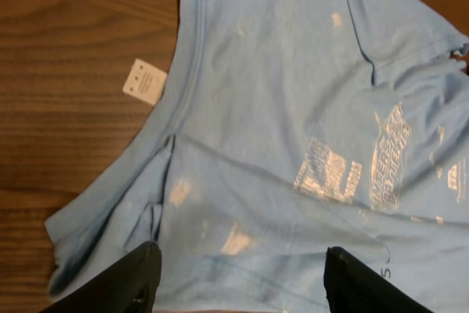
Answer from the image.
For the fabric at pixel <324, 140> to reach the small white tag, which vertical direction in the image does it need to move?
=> up
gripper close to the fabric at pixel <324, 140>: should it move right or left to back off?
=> left
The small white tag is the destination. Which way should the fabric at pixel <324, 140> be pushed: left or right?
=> left
